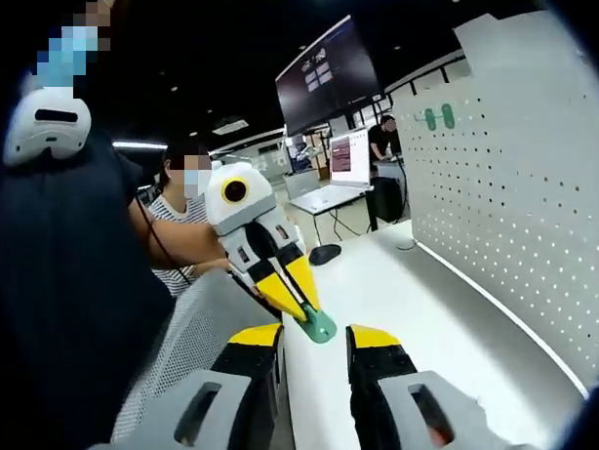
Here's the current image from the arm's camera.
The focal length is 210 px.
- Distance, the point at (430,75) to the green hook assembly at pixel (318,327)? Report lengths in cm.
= 474
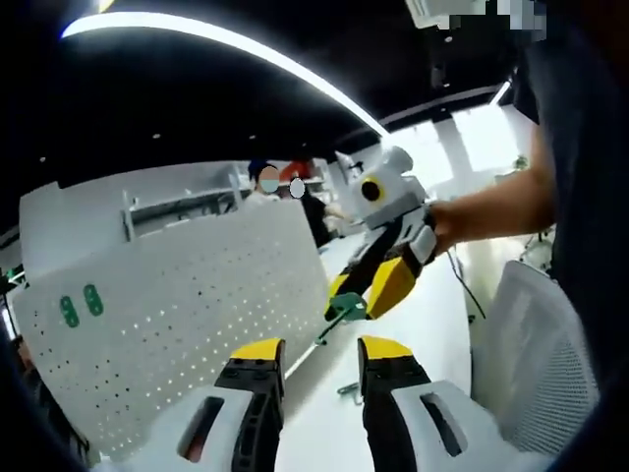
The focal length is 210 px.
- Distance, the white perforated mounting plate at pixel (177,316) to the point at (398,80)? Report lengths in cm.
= 418
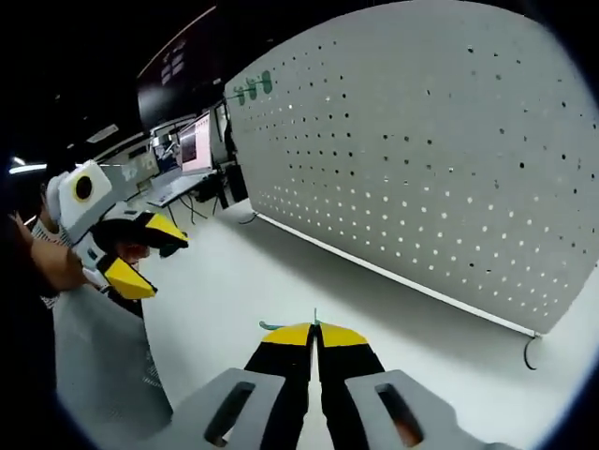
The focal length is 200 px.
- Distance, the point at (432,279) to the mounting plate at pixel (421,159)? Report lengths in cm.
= 16
